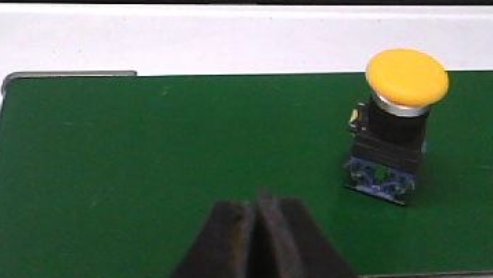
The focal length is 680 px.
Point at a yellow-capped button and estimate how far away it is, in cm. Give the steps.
Location: (410, 78)
Opposite edges: (366, 70), (448, 84)
Apparent size = sqrt((448 - 366)**2 + (84 - 70)**2) = 83 px
Actual size ~ 3.8 cm
Distance from the camera = focal length * actual size / apparent size = 680 * 3.8 / 83 = 31.1 cm
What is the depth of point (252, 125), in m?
0.394
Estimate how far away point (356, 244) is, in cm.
33.3
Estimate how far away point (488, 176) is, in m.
0.373
